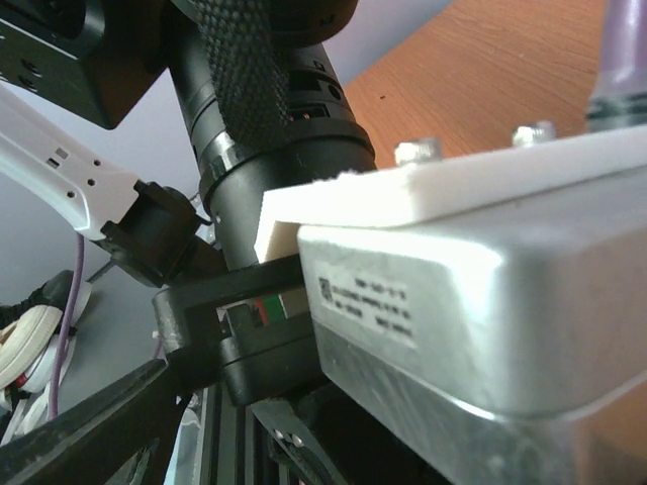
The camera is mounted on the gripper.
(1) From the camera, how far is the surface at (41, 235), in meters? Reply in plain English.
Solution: Measured from the camera, the surface at (41, 235) is 0.708 meters away.
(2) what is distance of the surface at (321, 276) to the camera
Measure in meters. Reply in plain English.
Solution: The range from the camera to the surface at (321, 276) is 0.071 meters.
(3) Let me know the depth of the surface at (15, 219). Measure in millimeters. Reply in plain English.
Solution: Relative to the camera, the surface at (15, 219) sits at a depth of 678 millimeters.
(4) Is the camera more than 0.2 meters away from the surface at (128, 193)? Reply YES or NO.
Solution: YES
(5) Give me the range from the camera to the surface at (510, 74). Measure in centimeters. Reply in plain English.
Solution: The surface at (510, 74) has a depth from the camera of 37.0 centimeters.
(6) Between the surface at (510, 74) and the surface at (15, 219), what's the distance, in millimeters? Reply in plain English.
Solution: From the surface at (510, 74) to the surface at (15, 219) it is 783 millimeters.
